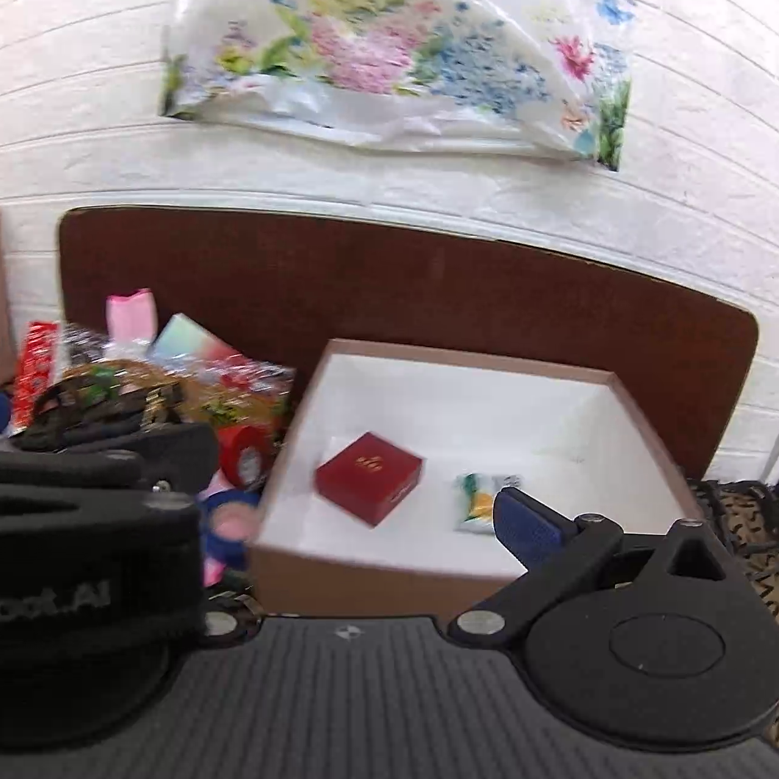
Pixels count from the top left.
<question>From what you can see, is the dark red box @ 369,477 too wide to fit between fingers opened to 10 centimeters?</question>
<answer>No.</answer>
<question>So if the green-and-white snack packet @ 476,505 were to go to where the dark red box @ 369,477 is, what's that move in the camera's left/right, up/down and forward/back?</question>
<answer>Left by 9.6 centimeters, up by 2.5 centimeters, forward by 1.5 centimeters.</answer>
